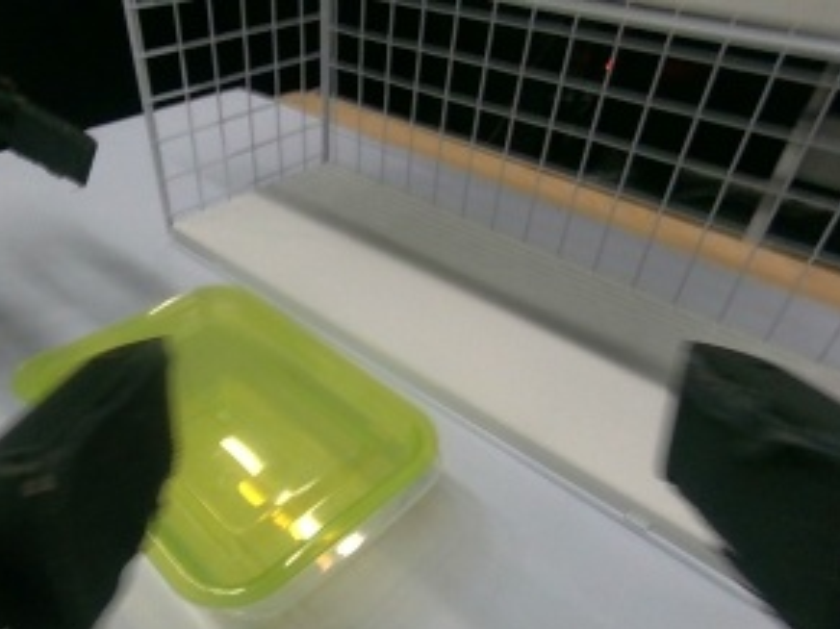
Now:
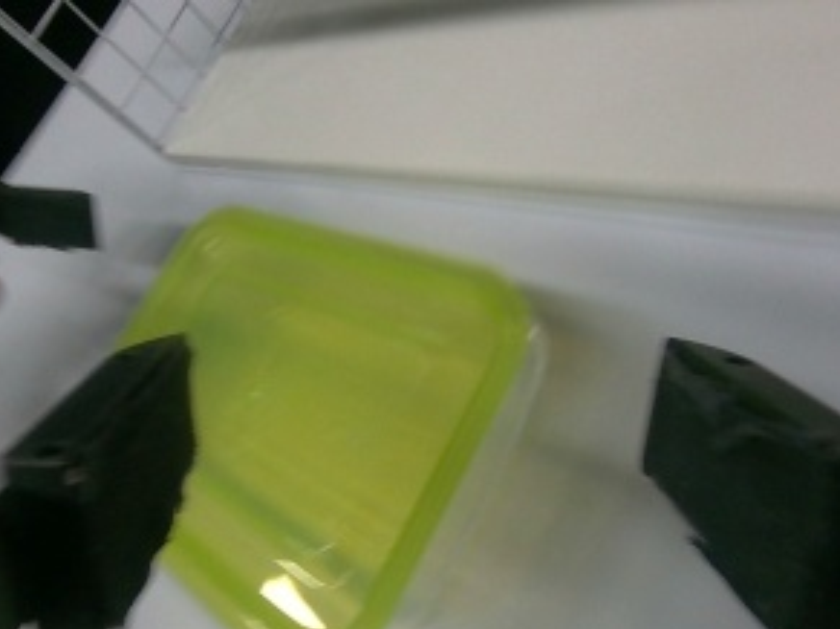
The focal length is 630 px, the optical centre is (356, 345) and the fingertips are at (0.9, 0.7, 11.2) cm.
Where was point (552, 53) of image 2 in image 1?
[481, 326]
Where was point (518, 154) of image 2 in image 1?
[439, 367]
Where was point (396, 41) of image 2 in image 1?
[384, 262]
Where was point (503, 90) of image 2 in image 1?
[443, 328]
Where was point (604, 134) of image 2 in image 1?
[496, 384]
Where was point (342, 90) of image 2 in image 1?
[334, 268]
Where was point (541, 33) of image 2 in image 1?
[478, 311]
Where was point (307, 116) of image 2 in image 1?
[302, 269]
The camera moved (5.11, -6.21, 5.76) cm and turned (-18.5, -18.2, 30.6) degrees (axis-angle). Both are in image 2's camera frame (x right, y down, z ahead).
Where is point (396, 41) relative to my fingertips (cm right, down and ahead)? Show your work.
Same point in image 1: (384, 262)
Lens distortion: small
Without the rotation = (384, 262) rotated by (18.5, 18.2, -30.6) degrees = (484, -27)
Disparity in x = 484 - 396 = 88 px
Pixels from centre = 484 - 356 = 128 px
Depth = (focal length * move right - pixels from centre * move ahead) / disparity = (630 * 5.11 - 128 * 5.76) / 88 = (3219.3 - 737.28) / 88 = 2482.02 / 88 = 28.2 cm
Right of the camera = (x - centre x) * depth / focal length = (396 - 356) * 28.2 / 630 = 1.8 cm
Down from the camera = (y - centre y) * depth / focal length = (41 - 345) * 28.2 / 630 = -13.6 cm
From the fingertips = (right, down, depth) - fingertips = (1.8, -13.6, 28.2) - (0.9, 0.7, 11.2) = (0.9, -14.3, 17.0) cm
Between the fingers? no
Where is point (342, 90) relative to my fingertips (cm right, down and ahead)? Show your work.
Same point in image 1: (334, 268)
Lens distortion: small
Without the rotation = (334, 268) rotated by (18.5, 18.2, -30.6) degrees = (438, 17)
Disparity in x = 438 - 342 = 96 px
Pixels from centre = 438 - 356 = 82 px
Depth = (focal length * move right - pixels from centre * move ahead) / disparity = (630 * 5.11 - 82 * 5.76) / 96 = (3219.3 - 472.32) / 96 = 2746.98 / 96 = 28.6 cm
Right of the camera = (x - centre x) * depth / focal length = (342 - 356) * 28.6 / 630 = -0.6 cm
Down from the camera = (y - centre y) * depth / focal length = (90 - 345) * 28.6 / 630 = -11.6 cm
From the fingertips = (right, down, depth) - fingertips = (-0.6, -11.6, 28.6) - (0.9, 0.7, 11.2) = (-1.5, -12.3, 17.4) cm
Between the fingers? no
